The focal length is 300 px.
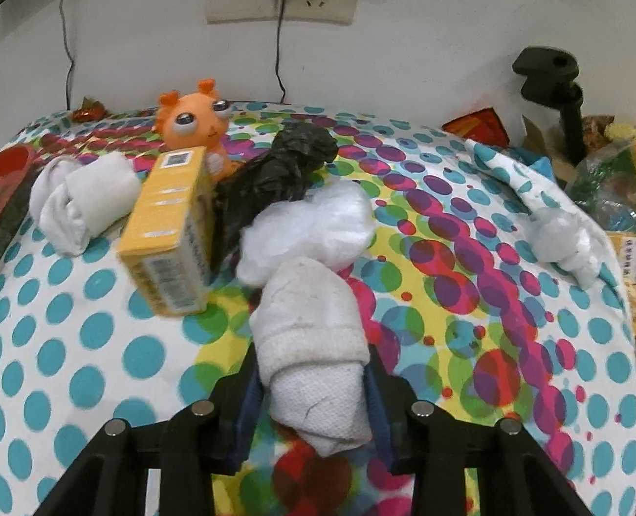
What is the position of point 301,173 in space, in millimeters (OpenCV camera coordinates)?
(-11, -57, 194)

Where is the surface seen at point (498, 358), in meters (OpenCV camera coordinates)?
(0.101, 0.055, 0.139)

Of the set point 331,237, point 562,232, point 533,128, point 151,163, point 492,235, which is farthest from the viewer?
point 533,128

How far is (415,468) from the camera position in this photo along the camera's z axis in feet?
0.203

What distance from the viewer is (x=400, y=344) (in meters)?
0.144

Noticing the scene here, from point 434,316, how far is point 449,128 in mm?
286

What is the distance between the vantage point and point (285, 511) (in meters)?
0.087

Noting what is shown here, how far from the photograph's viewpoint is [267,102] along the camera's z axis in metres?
0.342

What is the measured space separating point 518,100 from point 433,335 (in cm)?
34.5

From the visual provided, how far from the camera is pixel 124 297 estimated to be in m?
0.148

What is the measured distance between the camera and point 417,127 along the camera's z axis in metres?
0.332

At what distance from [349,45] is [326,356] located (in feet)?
1.097

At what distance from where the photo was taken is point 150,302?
0.133m

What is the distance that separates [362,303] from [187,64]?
1.209 ft

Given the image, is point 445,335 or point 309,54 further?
point 309,54

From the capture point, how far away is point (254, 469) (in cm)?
9.9

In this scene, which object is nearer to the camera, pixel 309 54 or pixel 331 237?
pixel 331 237
